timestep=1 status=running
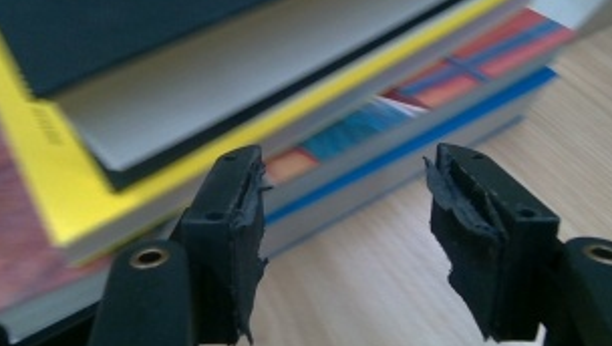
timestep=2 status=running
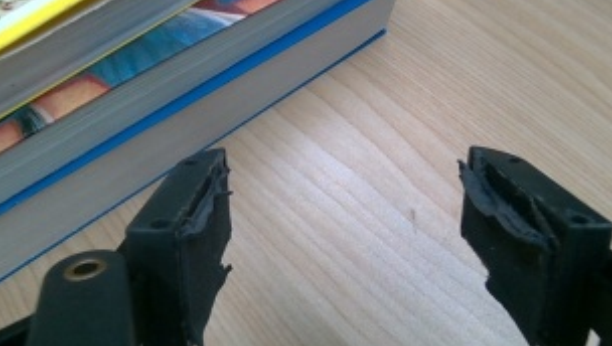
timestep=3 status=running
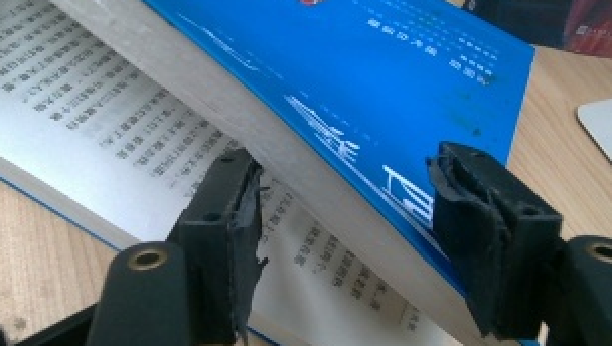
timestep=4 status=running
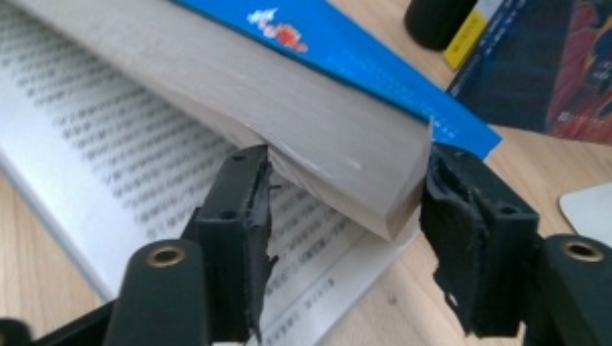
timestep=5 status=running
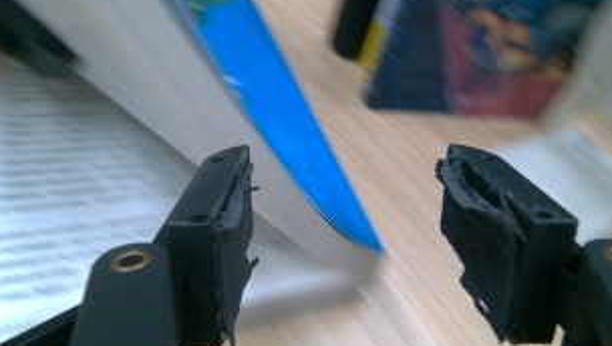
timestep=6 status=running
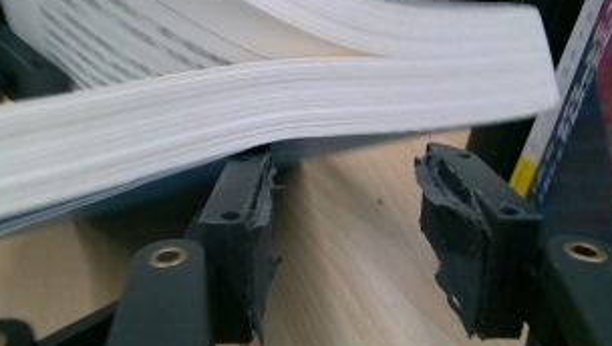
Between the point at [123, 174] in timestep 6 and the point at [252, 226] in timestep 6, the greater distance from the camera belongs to the point at [123, 174] in timestep 6.
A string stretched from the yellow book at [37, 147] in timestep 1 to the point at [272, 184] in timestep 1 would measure 7.1 centimetres.
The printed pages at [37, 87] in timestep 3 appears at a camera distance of 15.3 centimetres.
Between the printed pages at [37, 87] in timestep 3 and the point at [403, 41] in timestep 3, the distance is 14.0 centimetres.
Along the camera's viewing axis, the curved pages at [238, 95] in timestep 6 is 9.9 centimetres out.
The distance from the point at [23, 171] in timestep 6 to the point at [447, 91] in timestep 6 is 11.7 centimetres.
